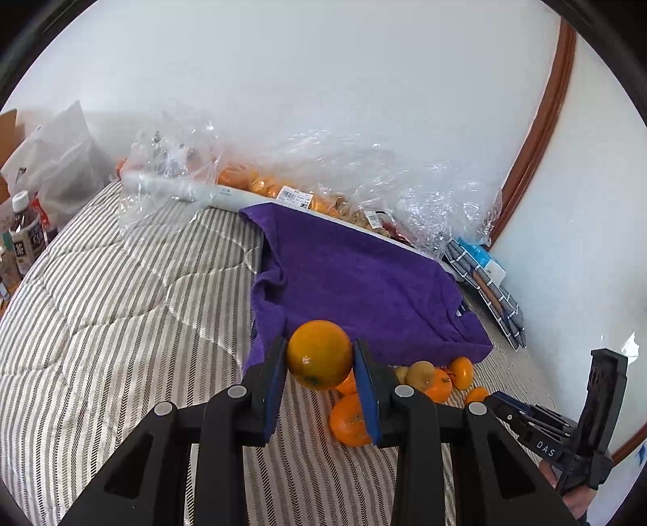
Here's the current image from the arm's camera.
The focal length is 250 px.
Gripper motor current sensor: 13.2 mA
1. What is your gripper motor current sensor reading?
The gripper motor current sensor reads 13.2 mA.
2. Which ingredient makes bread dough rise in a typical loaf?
Yeast
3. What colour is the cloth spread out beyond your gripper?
Purple
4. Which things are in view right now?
I can see orange fruits, a purple cloth, clear plastic bags of produce, bottles, a white plastic bag, a striped quilted surface and part of a person's hand.
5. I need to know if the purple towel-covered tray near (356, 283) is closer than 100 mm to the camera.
No.
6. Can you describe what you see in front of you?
My black gripper is reaching over a striped, quilted surface, with several orange fruits near its jaws. Beyond them a purple cloth is spread out, with clear plastic bags of produce behind it. Bottles and a white plastic bag are on the left, and part of a person's hand shows at the lower right.
